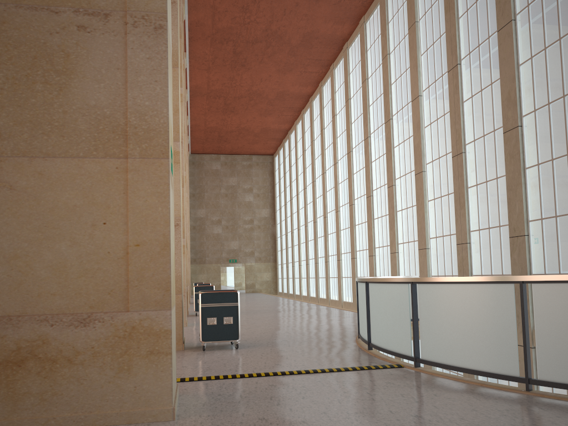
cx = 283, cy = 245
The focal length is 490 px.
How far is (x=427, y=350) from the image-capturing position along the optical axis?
9230mm

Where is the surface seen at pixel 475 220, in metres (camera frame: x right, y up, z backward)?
(7.18, 0.93, -18.39)

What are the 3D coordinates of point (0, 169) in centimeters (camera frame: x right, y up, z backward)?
(-369, 98, -638)

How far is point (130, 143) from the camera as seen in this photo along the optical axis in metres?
6.67

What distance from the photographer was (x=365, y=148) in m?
29.5

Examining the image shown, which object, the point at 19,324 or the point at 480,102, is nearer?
the point at 19,324

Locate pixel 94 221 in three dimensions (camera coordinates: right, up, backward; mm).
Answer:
(-2531, 314, -6540)

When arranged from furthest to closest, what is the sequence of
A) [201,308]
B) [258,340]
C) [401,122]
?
[401,122]
[258,340]
[201,308]

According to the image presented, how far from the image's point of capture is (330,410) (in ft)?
22.2

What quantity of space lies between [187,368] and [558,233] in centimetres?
1113

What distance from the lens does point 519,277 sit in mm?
7531

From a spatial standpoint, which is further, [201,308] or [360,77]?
[360,77]

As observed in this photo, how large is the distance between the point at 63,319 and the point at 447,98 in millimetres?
18262

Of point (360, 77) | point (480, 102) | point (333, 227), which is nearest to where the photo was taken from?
point (480, 102)

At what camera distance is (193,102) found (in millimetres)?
42957

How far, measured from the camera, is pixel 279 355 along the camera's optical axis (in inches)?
460

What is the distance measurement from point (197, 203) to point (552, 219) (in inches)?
1957

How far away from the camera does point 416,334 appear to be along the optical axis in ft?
31.4

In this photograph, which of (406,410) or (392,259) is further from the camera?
(392,259)

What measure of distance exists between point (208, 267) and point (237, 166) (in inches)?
514

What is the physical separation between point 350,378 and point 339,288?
26.4m

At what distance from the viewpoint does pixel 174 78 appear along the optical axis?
44.1 feet

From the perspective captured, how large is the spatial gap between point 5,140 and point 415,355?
776 cm
